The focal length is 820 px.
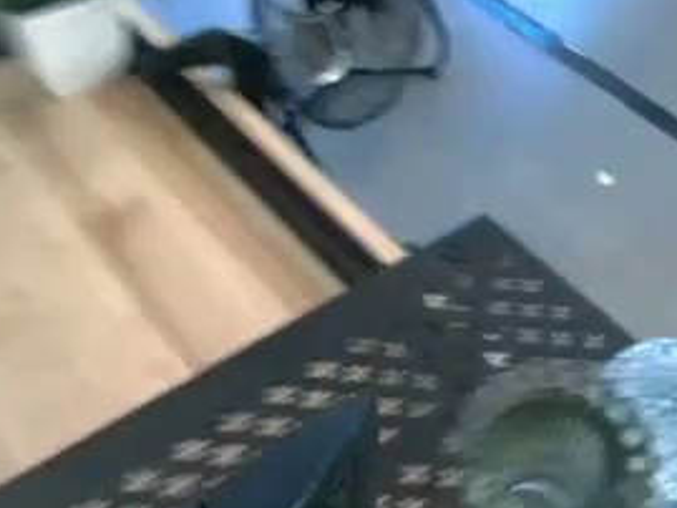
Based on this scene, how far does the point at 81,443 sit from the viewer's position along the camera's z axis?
10.23 inches

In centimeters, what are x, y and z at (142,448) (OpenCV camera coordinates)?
(-5.8, 5.9, 25.8)

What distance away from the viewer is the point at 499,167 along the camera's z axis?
6.309 feet

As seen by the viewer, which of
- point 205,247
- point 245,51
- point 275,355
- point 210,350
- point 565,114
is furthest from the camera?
point 565,114

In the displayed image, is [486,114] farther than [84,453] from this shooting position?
Yes

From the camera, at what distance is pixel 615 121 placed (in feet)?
6.632

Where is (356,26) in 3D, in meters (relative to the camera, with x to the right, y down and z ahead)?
(0.049, -0.519, 1.912)

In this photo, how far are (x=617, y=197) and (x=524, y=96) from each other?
42.1 centimetres

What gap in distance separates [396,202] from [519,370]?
5.224 ft

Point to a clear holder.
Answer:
[537,486]

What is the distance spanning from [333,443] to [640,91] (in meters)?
2.222

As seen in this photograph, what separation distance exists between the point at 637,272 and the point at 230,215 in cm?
134.3

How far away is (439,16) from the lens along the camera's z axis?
237.7cm

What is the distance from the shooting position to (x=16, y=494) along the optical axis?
0.820 feet

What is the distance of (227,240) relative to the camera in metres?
0.508

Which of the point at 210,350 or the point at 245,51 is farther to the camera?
the point at 245,51

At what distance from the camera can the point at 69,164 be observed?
55.8 cm

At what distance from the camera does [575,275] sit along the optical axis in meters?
1.677
